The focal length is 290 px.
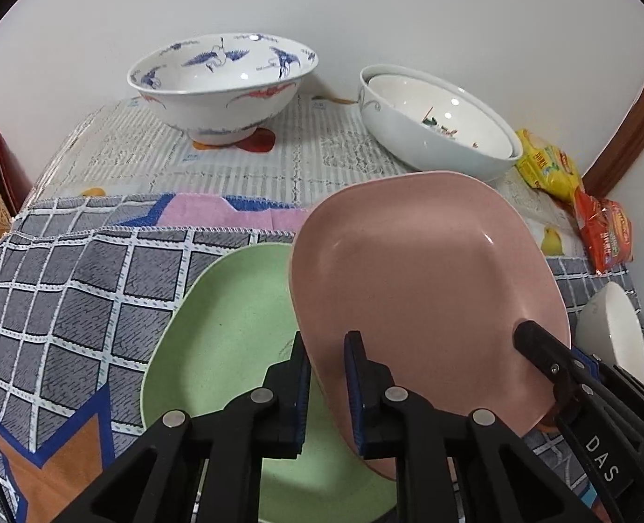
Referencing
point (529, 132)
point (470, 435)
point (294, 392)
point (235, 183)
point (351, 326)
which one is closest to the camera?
point (470, 435)

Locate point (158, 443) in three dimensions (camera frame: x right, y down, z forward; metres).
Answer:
(-0.041, 0.045, 0.052)

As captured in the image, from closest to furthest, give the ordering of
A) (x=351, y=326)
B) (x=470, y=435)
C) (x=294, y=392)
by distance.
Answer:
(x=470, y=435) → (x=294, y=392) → (x=351, y=326)

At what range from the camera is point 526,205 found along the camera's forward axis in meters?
0.302

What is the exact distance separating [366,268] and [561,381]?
119 millimetres

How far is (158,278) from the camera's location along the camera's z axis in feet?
0.521

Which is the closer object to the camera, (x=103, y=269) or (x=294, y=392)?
(x=294, y=392)

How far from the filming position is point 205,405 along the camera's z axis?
13.1 cm

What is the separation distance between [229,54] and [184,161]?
156 mm

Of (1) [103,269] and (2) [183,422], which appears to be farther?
(1) [103,269]

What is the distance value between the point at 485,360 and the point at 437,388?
1.34 inches

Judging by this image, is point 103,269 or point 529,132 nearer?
point 103,269

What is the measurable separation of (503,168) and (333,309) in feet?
0.729

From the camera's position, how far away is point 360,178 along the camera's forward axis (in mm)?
254

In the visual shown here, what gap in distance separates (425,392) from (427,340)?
27mm

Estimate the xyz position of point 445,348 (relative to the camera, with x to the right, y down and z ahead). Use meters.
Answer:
(0.063, 0.044, 0.132)

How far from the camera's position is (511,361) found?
0.129 metres

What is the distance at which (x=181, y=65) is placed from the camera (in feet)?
0.780

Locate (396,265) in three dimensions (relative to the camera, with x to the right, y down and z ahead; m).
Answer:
(0.040, 0.002, 0.150)

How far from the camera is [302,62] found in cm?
23.8

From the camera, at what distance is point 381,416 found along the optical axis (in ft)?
0.236

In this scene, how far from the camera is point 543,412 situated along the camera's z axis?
4.03 inches

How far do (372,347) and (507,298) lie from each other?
0.091 meters
